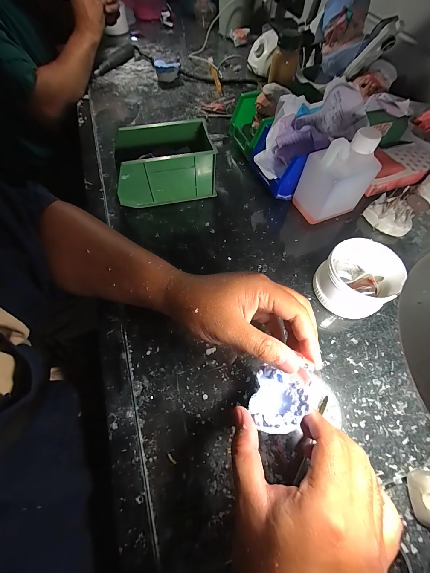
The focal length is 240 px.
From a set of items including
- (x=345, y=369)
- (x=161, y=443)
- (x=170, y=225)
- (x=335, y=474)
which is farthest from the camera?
(x=170, y=225)

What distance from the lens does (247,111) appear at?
47.5 cm

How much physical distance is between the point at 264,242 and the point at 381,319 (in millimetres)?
201

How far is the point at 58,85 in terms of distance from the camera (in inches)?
22.13

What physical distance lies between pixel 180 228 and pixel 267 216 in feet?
0.501

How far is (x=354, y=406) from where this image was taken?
288 millimetres

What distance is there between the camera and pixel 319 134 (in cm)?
41.5

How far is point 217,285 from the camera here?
234 millimetres

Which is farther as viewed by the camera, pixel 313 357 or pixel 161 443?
pixel 161 443

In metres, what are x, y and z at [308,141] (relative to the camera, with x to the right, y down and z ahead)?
(0.164, -0.254, 0.429)

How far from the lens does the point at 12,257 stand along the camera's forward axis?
0.806 ft

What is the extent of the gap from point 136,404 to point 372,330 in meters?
0.321

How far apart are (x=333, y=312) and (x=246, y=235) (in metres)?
0.179

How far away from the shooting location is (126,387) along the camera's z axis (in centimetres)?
29.6

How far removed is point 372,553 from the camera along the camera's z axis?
151mm

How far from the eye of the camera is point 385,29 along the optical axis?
37.7cm

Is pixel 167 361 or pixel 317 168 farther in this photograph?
pixel 317 168

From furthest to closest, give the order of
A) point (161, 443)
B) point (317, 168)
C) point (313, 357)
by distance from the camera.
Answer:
point (317, 168)
point (161, 443)
point (313, 357)

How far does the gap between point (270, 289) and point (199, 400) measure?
0.526ft

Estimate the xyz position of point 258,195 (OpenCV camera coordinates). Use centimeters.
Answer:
(8.1, -17.0, 45.3)

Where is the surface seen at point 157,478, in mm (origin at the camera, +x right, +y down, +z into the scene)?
(-59, 198, 252)

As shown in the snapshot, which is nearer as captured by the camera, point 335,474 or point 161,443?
point 335,474

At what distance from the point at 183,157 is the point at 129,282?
8.86 inches
